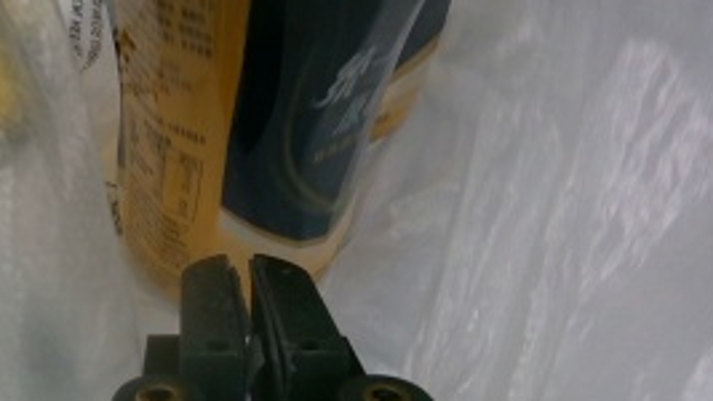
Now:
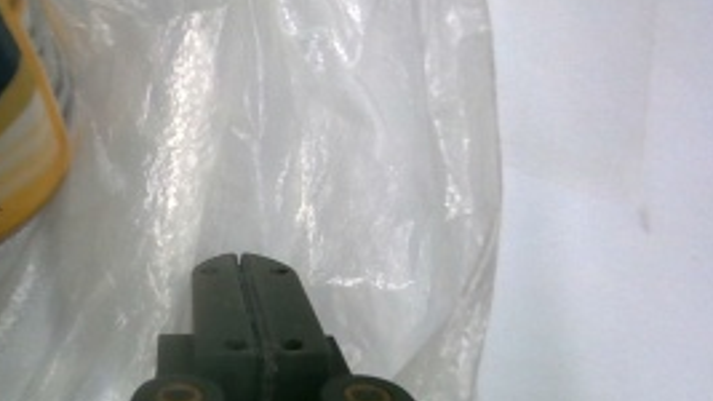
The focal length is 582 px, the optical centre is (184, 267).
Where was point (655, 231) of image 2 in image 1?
out of view
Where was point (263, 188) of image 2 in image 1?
[530, 137]
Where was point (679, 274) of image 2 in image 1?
out of view
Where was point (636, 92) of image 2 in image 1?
out of view
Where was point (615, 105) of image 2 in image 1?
out of view
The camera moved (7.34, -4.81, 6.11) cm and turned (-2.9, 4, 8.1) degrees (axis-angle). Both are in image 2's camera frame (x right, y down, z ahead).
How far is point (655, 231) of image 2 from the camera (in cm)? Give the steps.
Match in image 1: out of view, so can't triangulate
Depth ≈ 12.2 cm
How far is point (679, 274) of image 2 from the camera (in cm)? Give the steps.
Match in image 1: out of view, so can't triangulate
Depth ≈ 11.8 cm
